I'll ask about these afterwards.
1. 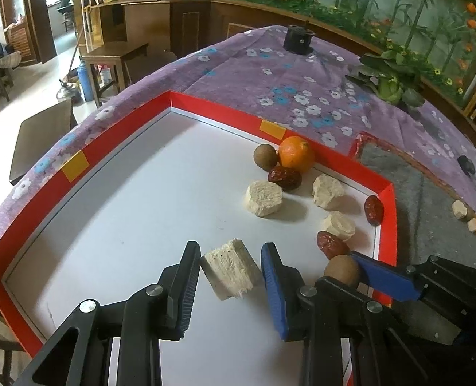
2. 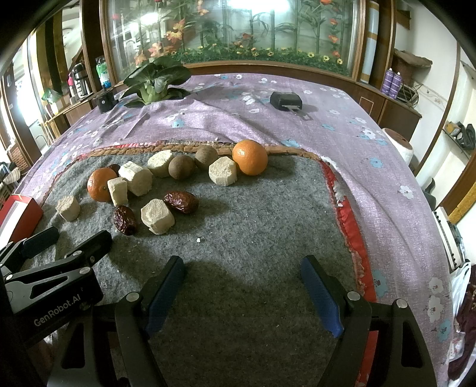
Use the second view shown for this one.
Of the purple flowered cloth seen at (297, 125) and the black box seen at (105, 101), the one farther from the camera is the black box.
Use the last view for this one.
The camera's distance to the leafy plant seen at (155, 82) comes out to 27 cm.
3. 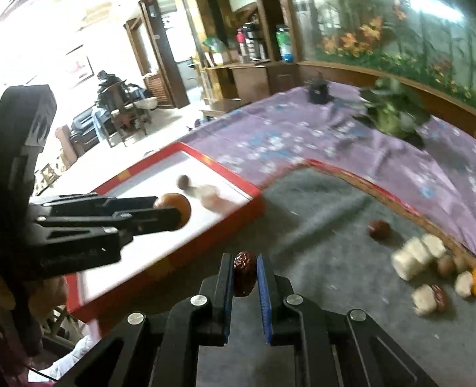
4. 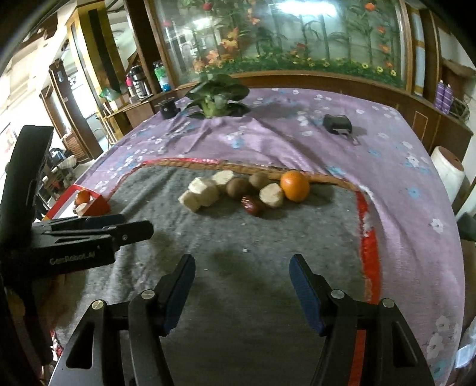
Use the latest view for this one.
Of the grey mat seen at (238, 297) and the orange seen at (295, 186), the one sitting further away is the orange.
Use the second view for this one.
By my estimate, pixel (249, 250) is 12 cm from the camera.
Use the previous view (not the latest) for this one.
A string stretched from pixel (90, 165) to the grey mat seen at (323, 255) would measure 355 cm.
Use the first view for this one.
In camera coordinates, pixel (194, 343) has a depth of 11 cm.
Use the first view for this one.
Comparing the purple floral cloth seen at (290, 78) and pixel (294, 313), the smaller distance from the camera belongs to pixel (294, 313).
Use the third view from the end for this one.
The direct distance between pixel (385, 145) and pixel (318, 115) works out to 13 cm.
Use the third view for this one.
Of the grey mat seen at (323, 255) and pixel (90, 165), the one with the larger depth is pixel (90, 165).
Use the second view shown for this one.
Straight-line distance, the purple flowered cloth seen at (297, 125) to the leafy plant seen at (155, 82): 29 cm.
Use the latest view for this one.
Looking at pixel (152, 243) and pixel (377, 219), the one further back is pixel (152, 243).
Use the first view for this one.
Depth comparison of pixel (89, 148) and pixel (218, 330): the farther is pixel (89, 148).
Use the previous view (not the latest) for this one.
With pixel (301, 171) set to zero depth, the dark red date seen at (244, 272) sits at -17 cm.
